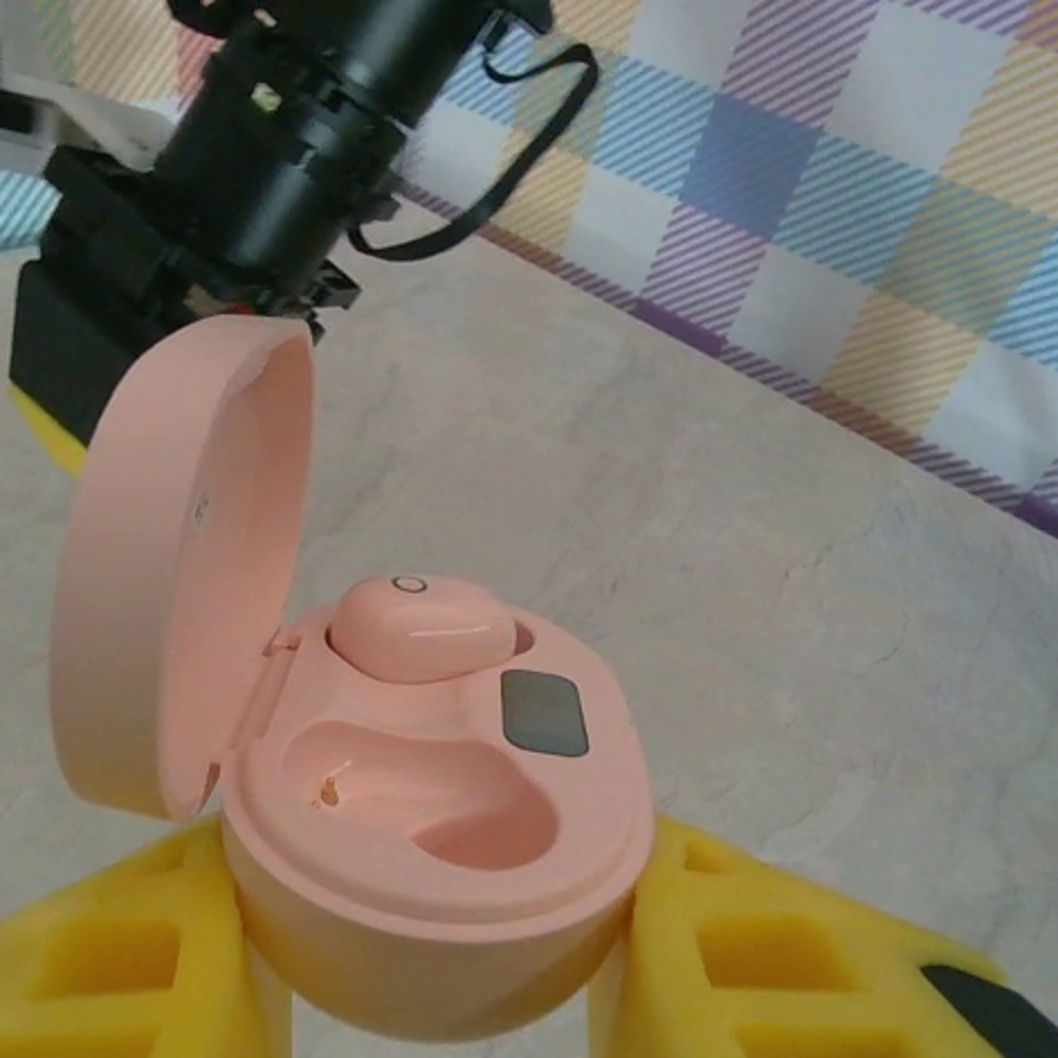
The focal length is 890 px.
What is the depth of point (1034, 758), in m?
0.430
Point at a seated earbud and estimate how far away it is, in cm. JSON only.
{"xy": [412, 625], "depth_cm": 9.4}
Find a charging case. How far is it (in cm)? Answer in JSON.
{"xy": [445, 877], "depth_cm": 6.6}
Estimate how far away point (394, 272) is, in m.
0.696
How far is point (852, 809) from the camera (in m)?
0.381
